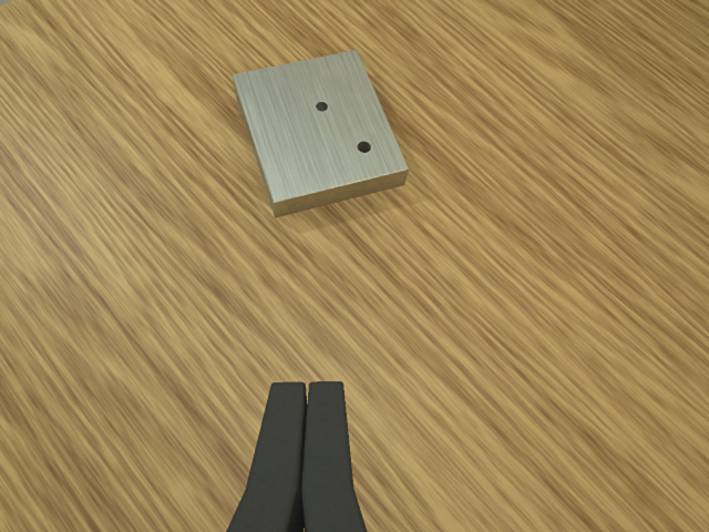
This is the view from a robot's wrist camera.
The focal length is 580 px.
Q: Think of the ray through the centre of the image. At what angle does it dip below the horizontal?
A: About 65 degrees.
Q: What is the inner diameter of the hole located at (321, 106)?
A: About 0.3 inches.
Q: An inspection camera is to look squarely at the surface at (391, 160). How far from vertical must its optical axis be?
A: About 0 degrees.
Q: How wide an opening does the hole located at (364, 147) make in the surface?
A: About 0.3 inches.
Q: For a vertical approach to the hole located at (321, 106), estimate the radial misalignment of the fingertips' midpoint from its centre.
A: About 7.7 inches.
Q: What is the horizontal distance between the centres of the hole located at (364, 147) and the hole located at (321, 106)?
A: About 1.4 inches.
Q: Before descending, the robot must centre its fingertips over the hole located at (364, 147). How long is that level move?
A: About 6.7 inches.
